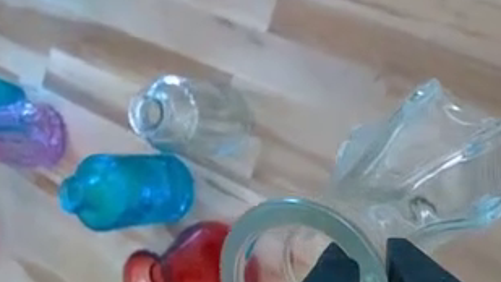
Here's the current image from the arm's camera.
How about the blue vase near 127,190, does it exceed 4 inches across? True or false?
false
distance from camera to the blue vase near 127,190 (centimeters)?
About 41.8 centimeters.
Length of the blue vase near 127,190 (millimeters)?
I make the blue vase near 127,190 about 112 millimeters.
